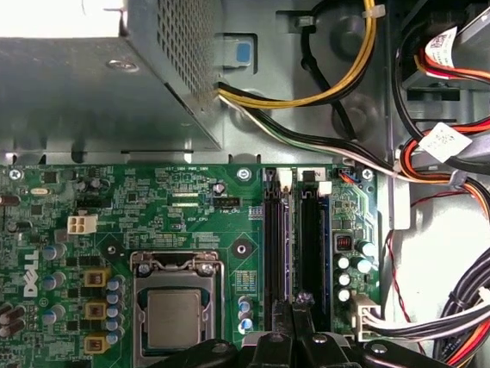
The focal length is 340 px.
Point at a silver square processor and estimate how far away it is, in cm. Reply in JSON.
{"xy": [172, 309], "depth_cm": 19.0}
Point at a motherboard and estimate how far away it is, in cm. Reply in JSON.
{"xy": [130, 265], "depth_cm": 19.3}
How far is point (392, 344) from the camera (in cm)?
9.9
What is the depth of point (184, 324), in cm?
19.0
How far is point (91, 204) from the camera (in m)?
0.195
